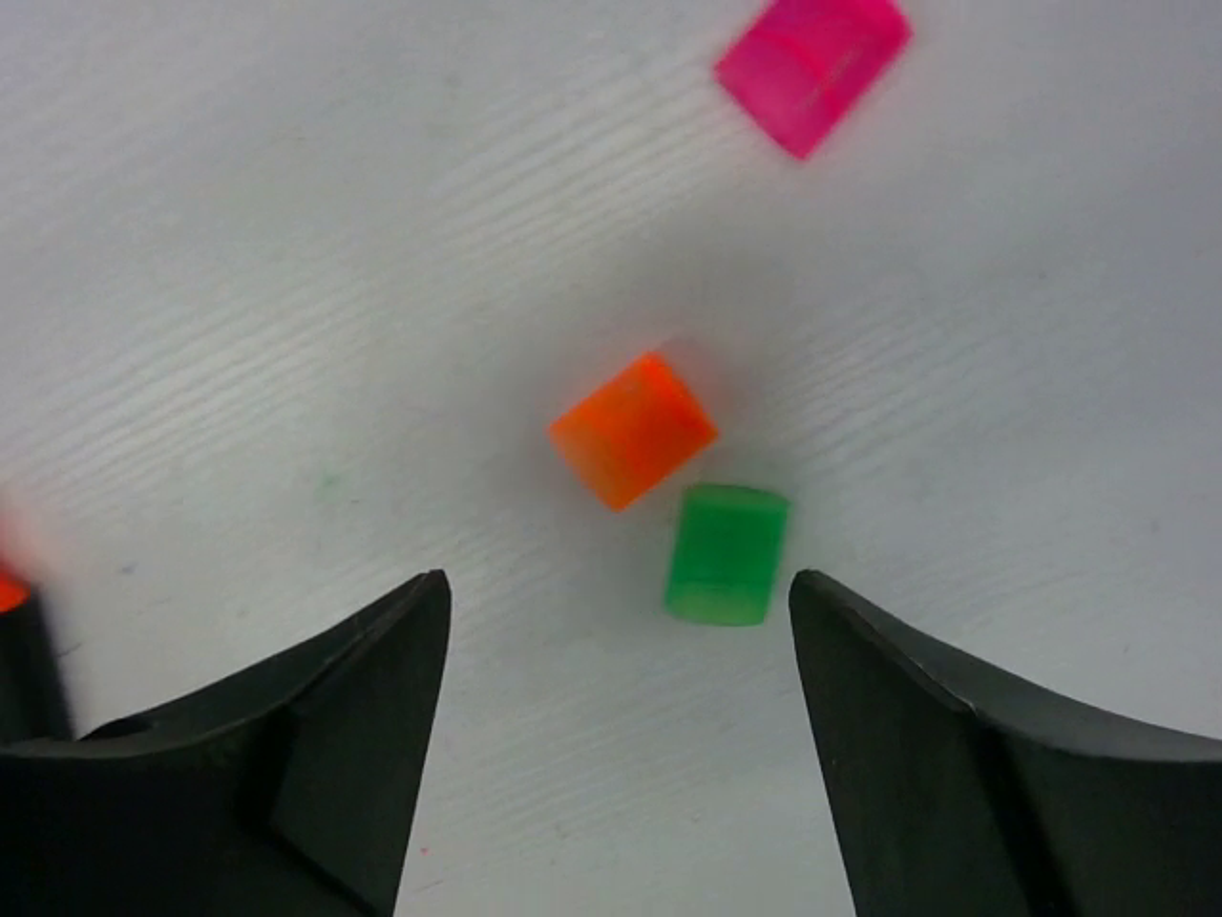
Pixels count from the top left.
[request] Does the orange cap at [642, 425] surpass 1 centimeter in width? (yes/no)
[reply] Yes
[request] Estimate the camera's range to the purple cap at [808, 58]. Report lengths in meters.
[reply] Around 0.146 meters.
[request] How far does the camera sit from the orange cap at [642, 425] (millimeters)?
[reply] About 167 millimeters.
